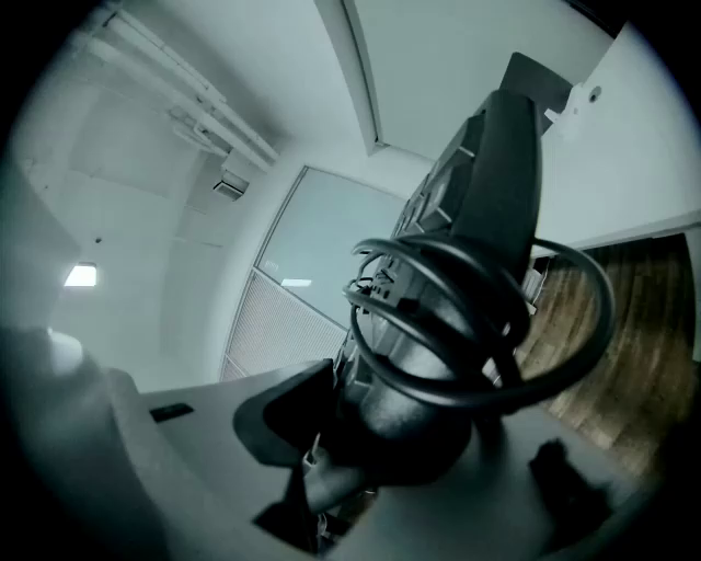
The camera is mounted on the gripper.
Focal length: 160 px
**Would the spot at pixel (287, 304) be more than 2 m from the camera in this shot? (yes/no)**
no

